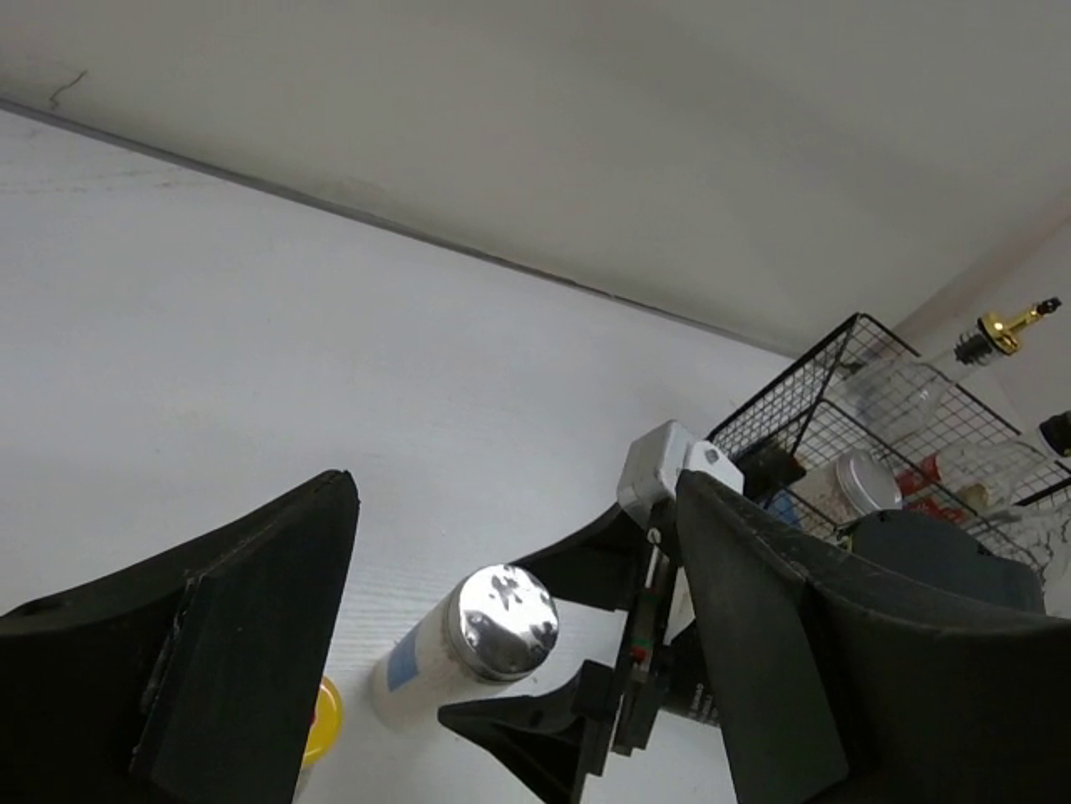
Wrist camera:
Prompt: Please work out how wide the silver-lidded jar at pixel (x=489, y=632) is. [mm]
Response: I'd estimate 51 mm.

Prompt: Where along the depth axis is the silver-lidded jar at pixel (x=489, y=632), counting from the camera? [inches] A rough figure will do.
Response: The silver-lidded jar at pixel (x=489, y=632) sits about 13 in away.

